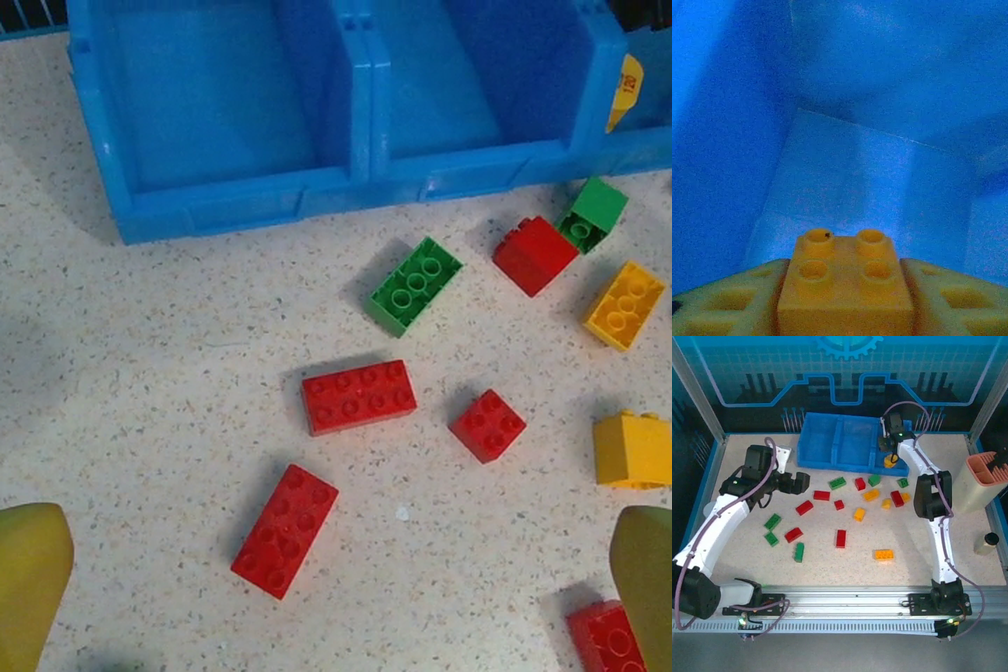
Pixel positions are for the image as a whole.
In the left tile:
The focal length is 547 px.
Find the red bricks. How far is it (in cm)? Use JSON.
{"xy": [358, 396], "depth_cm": 32.2}
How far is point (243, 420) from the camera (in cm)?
32.7
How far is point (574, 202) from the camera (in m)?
0.380
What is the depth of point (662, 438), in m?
0.322
